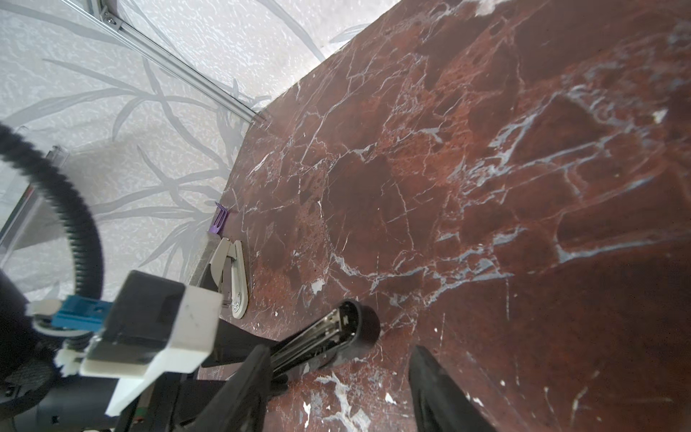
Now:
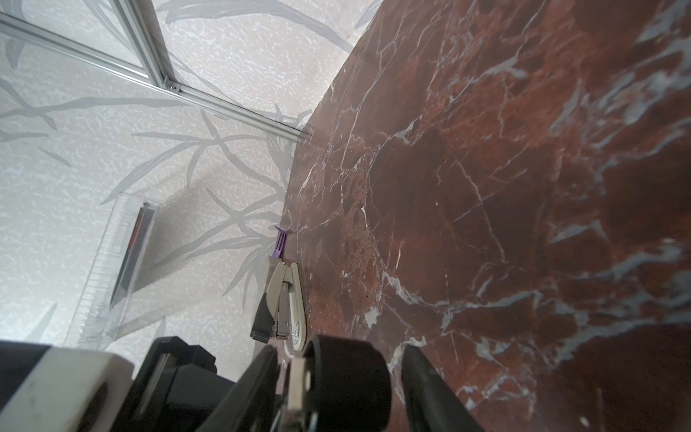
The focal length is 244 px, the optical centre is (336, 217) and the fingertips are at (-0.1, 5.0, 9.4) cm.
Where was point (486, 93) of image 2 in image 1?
[419, 144]
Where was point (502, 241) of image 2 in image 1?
[413, 238]
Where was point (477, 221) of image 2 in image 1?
[402, 224]
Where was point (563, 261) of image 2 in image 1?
[440, 251]
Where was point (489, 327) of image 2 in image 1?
[398, 288]
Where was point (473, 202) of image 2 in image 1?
[401, 211]
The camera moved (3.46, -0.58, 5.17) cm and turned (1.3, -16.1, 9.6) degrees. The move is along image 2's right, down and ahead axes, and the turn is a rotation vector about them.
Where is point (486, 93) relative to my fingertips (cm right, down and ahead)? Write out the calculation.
Match in image 1: (419, 144)
Lens distortion: small
With the camera's turn undone = (419, 144) rotated by (-1.3, 16.1, -9.6) degrees = (489, 119)
Parallax in y = 119 - 93 = 26 px
Pixels from centre = 119 - 217 = -98 px
Depth = (focal length * move down - pixels from centre * move ahead) / parallax = (244 * (-0.58) - (-98) * 5.17) / 26 = (-141.52 - (-506.66)) / 26 = 365.14 / 26 = 14.0 cm
Right of the camera ≈ 8.6 cm
Down from the camera ≈ -6.7 cm
From the fingertips = (right, down, depth) - fingertips = (8.6, -6.7, 14.0) - (-0.1, 5.0, 9.4) = (8.7, -11.7, 4.6) cm
Would the fingertips close on that exact spot? no
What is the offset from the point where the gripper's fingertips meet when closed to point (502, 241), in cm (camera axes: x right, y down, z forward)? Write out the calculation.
Match in image 1: (413, 238)
Lens distortion: small
With the camera's turn undone = (413, 238) rotated by (-1.3, 16.1, -9.6) degrees = (502, 226)
Parallax in y = 226 - 241 = -15 px
Pixels from centre = 226 - 217 = 9 px
Depth = (focal length * move down - pixels from centre * move ahead) / parallax = (244 * (-0.58) - 9 * 5.17) / (-15) = (-141.52 - 46.53) / (-15) = -188.05 / (-15) = 12.5 cm
Right of the camera = (x - centre x) * depth / focal length = (502 - 336) * 12.5 / 244 = 8.5 cm
Down from the camera = (y - centre y) * depth / focal length = (241 - 217) * 12.5 / 244 = 1.2 cm
From the fingertips = (right, down, depth) - fingertips = (8.5, 1.2, 12.5) - (-0.1, 5.0, 9.4) = (8.6, -3.8, 3.1) cm
Would the fingertips close on that exact spot? no
